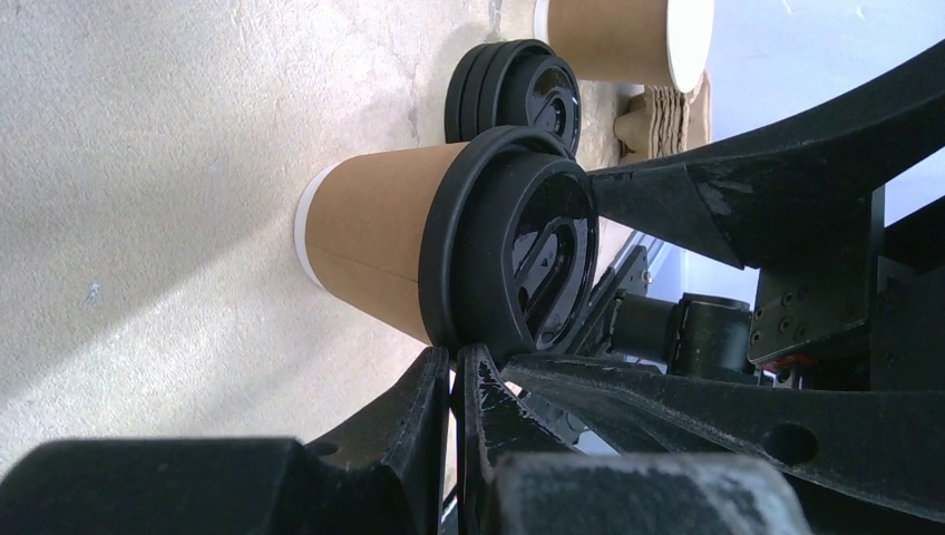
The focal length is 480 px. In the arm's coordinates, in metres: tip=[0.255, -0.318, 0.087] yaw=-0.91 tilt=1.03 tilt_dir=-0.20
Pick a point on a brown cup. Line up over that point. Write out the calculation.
Brown cup: at (634, 41)
Going straight down, the gripper lands at: (454, 352)
Gap right in the image: about 0.183 m
Gap up in the image: about 0.124 m
Image right, in the arm's axes = (cos(yaw), sin(yaw)) = (cos(-0.91), sin(-0.91)) = (0.614, -0.790)
Image up, in the arm's axes = (-sin(yaw), cos(yaw)) = (0.790, 0.614)
Move = gap right * image right + gap up * image up = 0.183 * (0.614, -0.790) + 0.124 * (0.790, 0.614) = (0.210, -0.068) m
New position = tip + move = (0.255, -0.318) + (0.210, -0.068) = (0.465, -0.386) m
Length of the move = sqrt(0.210^2 + (-0.068)^2) = 0.221 m
Lined up to begin with (within 0.02 m)? 0.221 >= 0.02, so no
